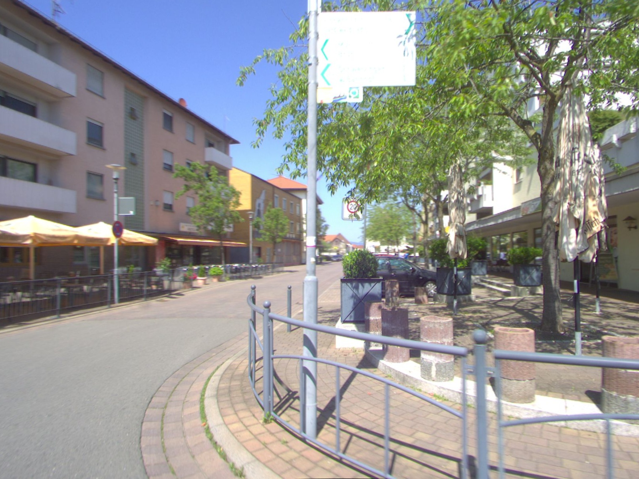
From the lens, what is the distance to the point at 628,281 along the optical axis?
39.8ft

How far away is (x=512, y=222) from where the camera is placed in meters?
19.0

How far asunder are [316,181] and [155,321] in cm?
781

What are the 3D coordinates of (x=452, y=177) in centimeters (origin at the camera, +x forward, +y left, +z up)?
(832, -287, 129)

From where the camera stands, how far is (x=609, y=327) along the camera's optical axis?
21.5 feet

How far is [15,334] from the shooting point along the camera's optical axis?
338 inches

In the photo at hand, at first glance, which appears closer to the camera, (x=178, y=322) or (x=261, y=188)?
(x=178, y=322)

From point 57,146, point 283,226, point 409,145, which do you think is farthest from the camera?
point 283,226

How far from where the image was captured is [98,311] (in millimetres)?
11995

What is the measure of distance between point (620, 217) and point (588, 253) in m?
10.3

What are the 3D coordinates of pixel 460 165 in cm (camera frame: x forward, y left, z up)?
(818, -299, 152)

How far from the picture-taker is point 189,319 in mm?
9775

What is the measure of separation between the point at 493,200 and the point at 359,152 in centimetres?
2058

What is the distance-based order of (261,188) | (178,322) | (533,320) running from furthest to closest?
(261,188), (178,322), (533,320)

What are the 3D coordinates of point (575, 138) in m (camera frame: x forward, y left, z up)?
(4.78, -3.22, 1.22)

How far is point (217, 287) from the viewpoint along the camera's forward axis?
2042 cm

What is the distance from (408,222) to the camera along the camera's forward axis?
45700 millimetres

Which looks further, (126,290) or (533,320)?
(126,290)

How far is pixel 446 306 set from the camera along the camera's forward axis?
9508 mm

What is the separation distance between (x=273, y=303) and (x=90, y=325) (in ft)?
18.1

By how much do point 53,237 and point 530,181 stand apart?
20.8 meters

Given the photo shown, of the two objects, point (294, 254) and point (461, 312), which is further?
point (294, 254)

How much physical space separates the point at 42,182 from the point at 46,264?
12.4 feet
